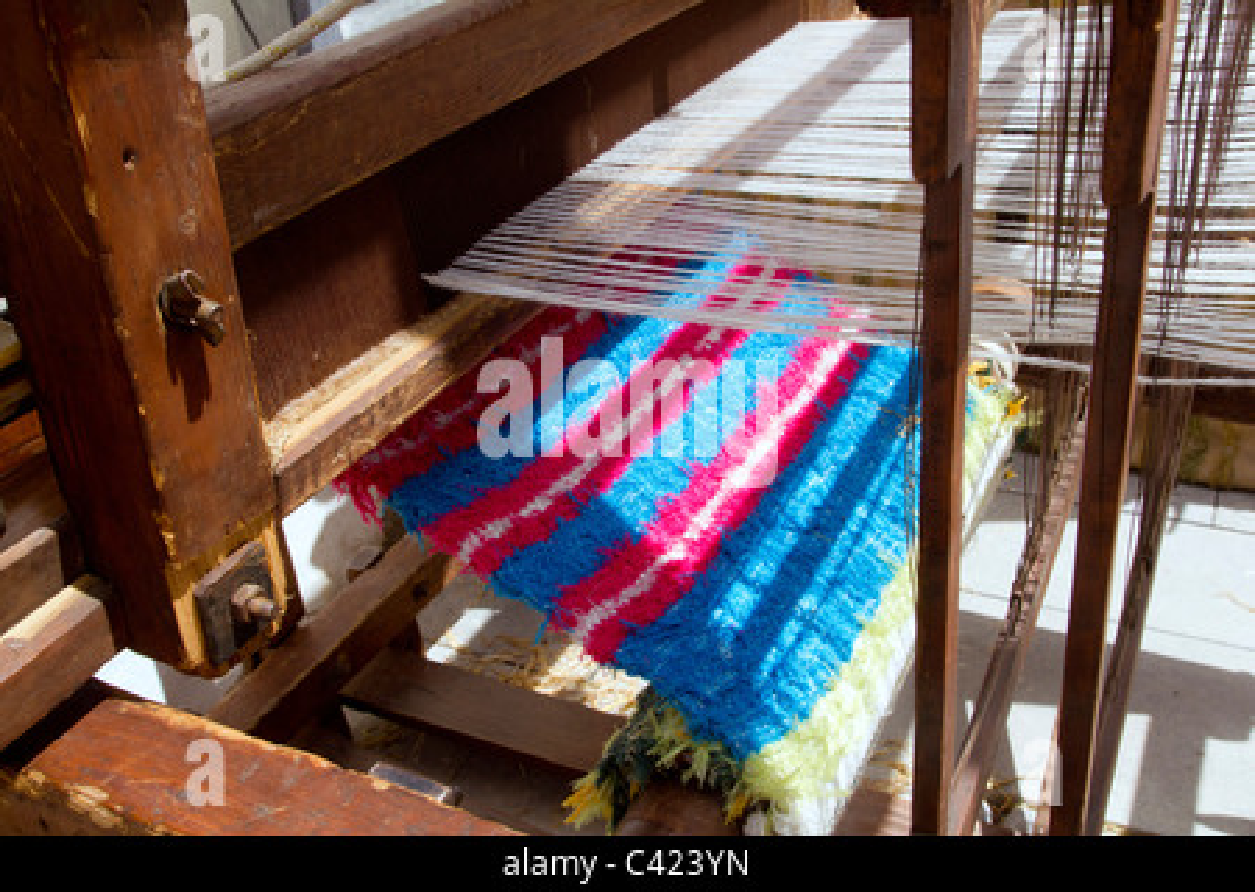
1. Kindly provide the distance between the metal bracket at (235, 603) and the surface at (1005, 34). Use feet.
It comes to 4.4ft.
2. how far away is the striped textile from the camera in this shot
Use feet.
It's 6.5ft away.
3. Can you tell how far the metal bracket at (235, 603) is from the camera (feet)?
5.1ft or so.
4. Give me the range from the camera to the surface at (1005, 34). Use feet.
Roughly 7.7ft from the viewpoint.
